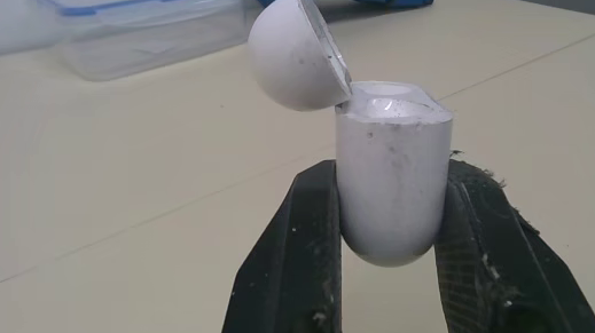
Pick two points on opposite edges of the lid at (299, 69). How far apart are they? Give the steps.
Real size ≈ 1.9 cm
Edges: (269, 6), (318, 108)
Size in pixels = sqrt((318 - 269)^2 + (108 - 6)^2) = 113 px
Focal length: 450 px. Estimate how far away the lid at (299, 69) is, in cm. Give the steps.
Depth = focal length * real size / size in pixels = 450 * 1.9 / 113 = 7.6 cm
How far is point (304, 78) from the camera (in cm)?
7.3
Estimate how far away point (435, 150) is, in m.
0.07
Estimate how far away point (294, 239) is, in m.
0.07
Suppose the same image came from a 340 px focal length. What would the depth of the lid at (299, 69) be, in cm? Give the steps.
Depth = focal length * real size / size in pixels = 340 * 1.9 / 113 = 5.7 cm
